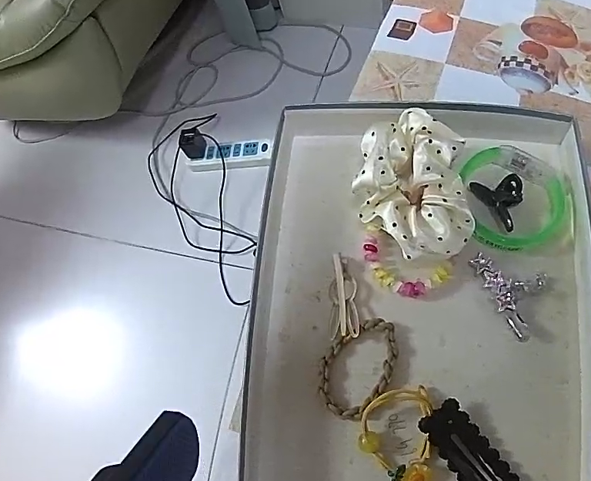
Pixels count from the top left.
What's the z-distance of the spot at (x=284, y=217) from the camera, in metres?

0.343 m

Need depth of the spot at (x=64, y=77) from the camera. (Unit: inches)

35.7 in

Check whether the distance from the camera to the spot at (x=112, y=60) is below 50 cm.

no

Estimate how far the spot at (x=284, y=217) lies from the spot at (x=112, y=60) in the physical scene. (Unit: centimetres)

77.8 cm

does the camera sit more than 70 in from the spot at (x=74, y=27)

no

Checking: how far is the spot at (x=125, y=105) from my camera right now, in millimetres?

1243 mm

